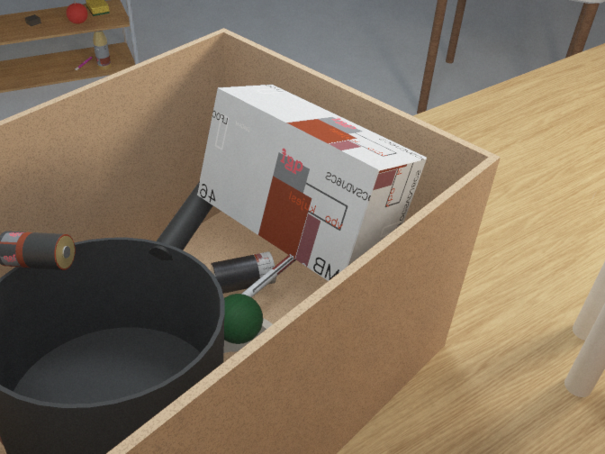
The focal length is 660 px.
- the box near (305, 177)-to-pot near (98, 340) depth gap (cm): 7.3
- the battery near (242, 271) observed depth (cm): 65.0
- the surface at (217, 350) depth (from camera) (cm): 43.4
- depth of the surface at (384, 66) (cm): 233.9
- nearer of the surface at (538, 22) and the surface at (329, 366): surface at (329, 366)
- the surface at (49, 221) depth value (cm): 57.6
